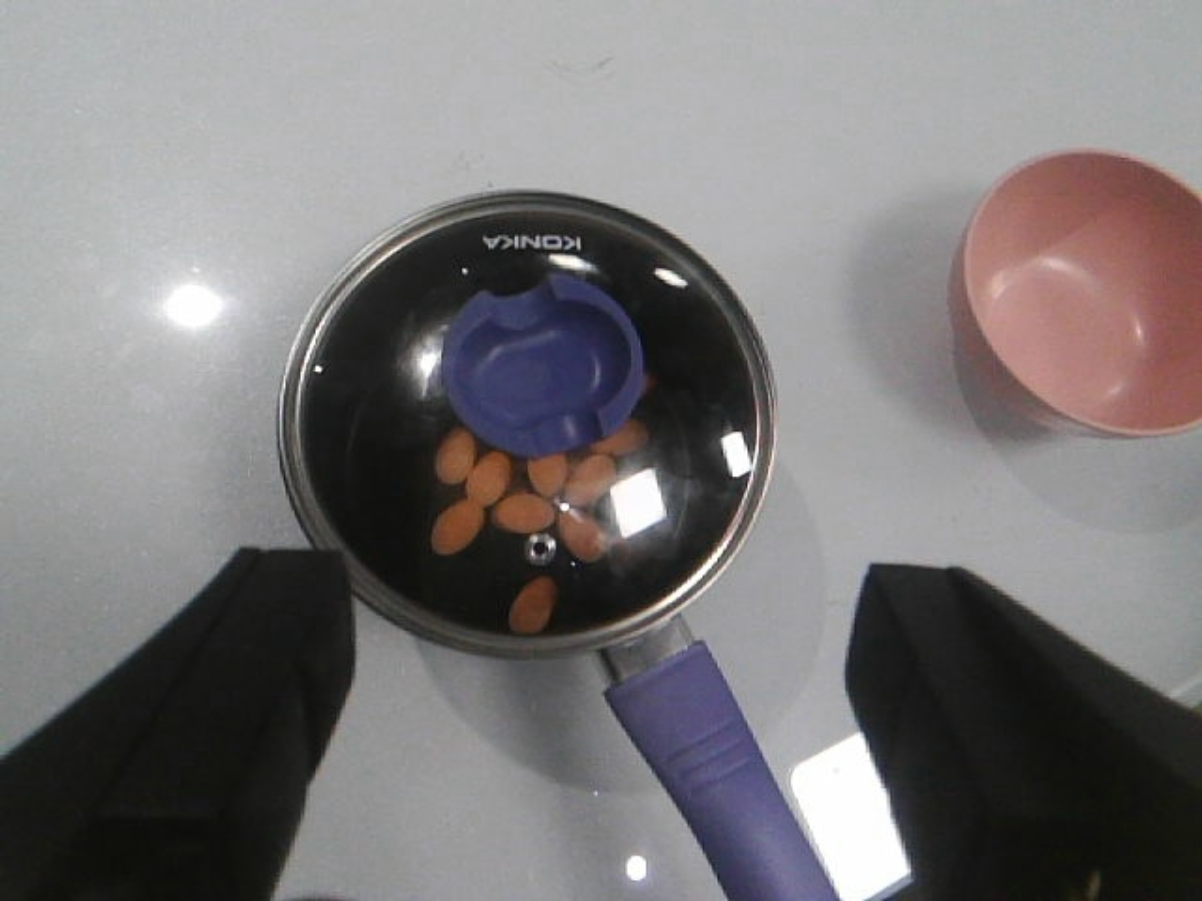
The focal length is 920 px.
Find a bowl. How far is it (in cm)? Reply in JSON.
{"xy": [1078, 261], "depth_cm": 44.3}
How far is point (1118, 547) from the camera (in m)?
0.427
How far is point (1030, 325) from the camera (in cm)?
44.5
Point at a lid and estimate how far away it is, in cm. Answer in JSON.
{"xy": [528, 398], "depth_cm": 27.8}
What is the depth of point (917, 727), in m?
0.092
